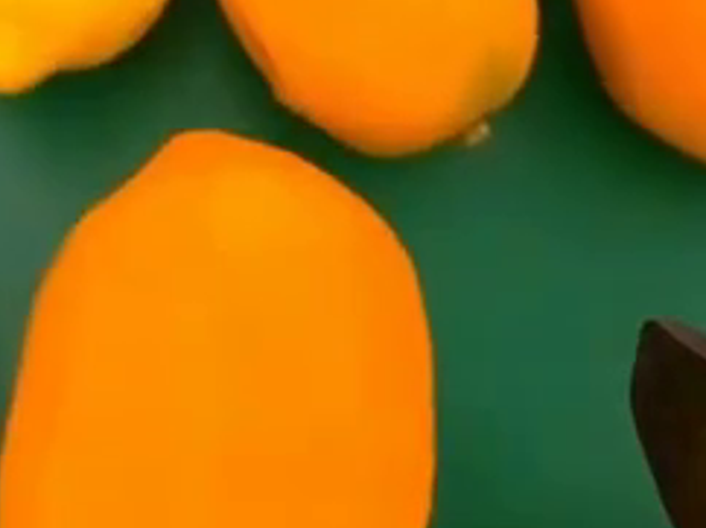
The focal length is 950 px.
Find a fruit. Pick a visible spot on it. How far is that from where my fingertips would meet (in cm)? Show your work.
Where the fingertips would meet: at (311, 362), depth: about 11.0 cm
Fruit: at (220, 447), depth: about 13.4 cm
Ahead = object depth - fingertip depth = 13.4 - 11.0 = 2.4 cm
Right of the fingertips: about -1.1 cm
Down from the fingertips: about 1.6 cm
Straight-line distance = sqrt(ahead^2 + right^2 + down^2) = sqrt(2.4^2 + (-1.1)^2 + 1.6^2) = 3.1 cm
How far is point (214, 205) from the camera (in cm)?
14.8
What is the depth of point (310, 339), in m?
0.139
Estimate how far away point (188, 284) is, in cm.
14.3
